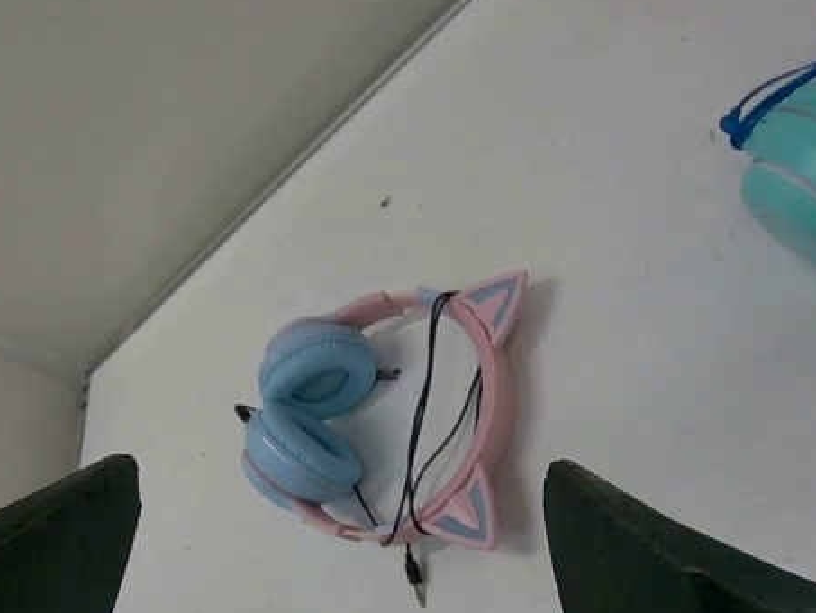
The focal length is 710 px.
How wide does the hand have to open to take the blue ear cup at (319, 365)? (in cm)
8.1
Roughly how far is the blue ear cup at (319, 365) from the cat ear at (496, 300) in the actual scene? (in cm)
13.3
